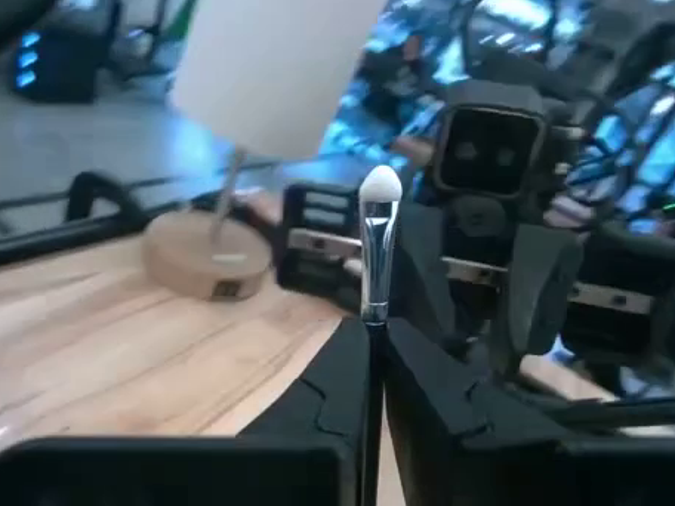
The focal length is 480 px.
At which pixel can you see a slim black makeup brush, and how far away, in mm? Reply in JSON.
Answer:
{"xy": [376, 231], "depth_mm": 103}

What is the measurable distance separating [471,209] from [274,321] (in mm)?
331

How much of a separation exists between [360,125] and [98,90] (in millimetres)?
2068

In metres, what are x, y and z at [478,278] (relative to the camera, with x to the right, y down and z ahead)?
(0.064, 0.012, 0.218)

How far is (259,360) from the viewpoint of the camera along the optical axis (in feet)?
1.492

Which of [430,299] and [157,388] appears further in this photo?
[157,388]

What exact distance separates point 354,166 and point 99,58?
6.573ft

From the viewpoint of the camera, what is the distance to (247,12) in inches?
15.34

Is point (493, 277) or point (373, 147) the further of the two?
point (373, 147)

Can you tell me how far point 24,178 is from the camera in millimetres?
2182

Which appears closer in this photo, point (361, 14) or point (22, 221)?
point (361, 14)

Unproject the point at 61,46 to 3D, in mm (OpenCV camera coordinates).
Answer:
(-1706, -1275, 2940)

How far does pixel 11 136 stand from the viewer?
2477 millimetres

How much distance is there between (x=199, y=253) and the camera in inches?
20.37

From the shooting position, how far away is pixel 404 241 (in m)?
0.191

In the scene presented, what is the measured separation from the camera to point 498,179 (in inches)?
9.12

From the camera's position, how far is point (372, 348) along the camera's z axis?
0.093 metres

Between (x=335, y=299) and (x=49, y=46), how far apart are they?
10.390 ft
